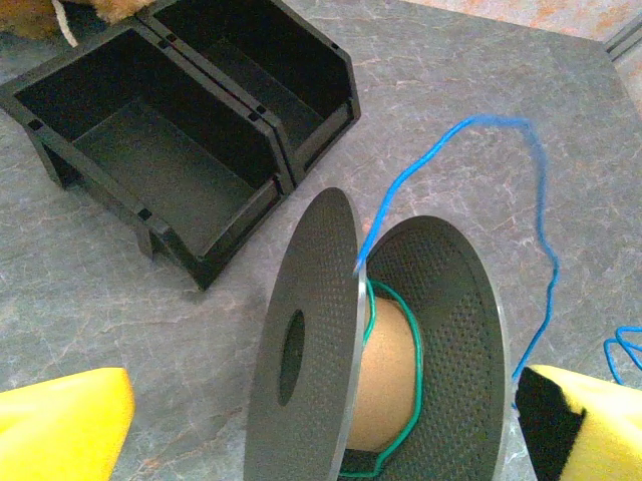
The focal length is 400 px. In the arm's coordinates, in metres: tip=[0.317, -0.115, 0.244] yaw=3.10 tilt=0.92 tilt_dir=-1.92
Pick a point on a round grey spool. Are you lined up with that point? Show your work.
Round grey spool: at (304, 390)
Going straight down, the gripper lands at: (211, 403)
Error right in the picture ~ 0.027 m
Error up in the picture ~ 0.004 m
Picture right, in the arm's axes = (cos(yaw), sin(yaw)) = (cos(3.10), sin(3.10)) = (-0.999, 0.042)
Picture up, in the arm's axes = (-sin(yaw), cos(yaw)) = (-0.042, -0.999)
Move = error right * picture right + error up * picture up = 0.027 * (-0.999, 0.042) + 0.004 * (-0.042, -0.999) = (-0.027, -0.003) m
Target = tip + move = (0.317, -0.115) + (-0.027, -0.003) = (0.290, -0.118) m
Distance to move = sqrt((-0.027)**2 + (-0.003)**2) = 0.027 m
Lined up (within 0.02 m)? 0.027 >= 0.02, so no
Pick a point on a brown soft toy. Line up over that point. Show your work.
Brown soft toy: at (30, 19)
Going straight down, the gripper lands at: (211, 403)
Error right in the picture ~ -0.176 m
Error up in the picture ~ 0.288 m
Picture right, in the arm's axes = (cos(yaw), sin(yaw)) = (cos(3.10), sin(3.10)) = (-0.999, 0.042)
Picture up, in the arm's axes = (-sin(yaw), cos(yaw)) = (-0.042, -0.999)
Move = error right * picture right + error up * picture up = -0.176 * (-0.999, 0.042) + 0.288 * (-0.042, -0.999) = (0.164, -0.295) m
Target = tip + move = (0.317, -0.115) + (0.164, -0.295) = (0.481, -0.410) m
Distance to move = sqrt(0.164**2 + (-0.295)**2) = 0.338 m
Lined up before the move (within 0.02 m)? 0.338 >= 0.02, so no
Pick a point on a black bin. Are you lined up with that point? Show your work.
Black bin: at (255, 47)
Going straight down, the gripper lands at: (211, 403)
Error right in the picture ~ 0.008 m
Error up in the picture ~ 0.343 m
Picture right, in the arm's axes = (cos(yaw), sin(yaw)) = (cos(3.10), sin(3.10)) = (-0.999, 0.042)
Picture up, in the arm's axes = (-sin(yaw), cos(yaw)) = (-0.042, -0.999)
Move = error right * picture right + error up * picture up = 0.008 * (-0.999, 0.042) + 0.343 * (-0.042, -0.999) = (-0.022, -0.342) m
Target = tip + move = (0.317, -0.115) + (-0.022, -0.342) = (0.295, -0.457) m
Distance to move = sqrt((-0.022)**2 + (-0.342)**2) = 0.343 m
Lined up (within 0.02 m)? 0.343 >= 0.02, so no
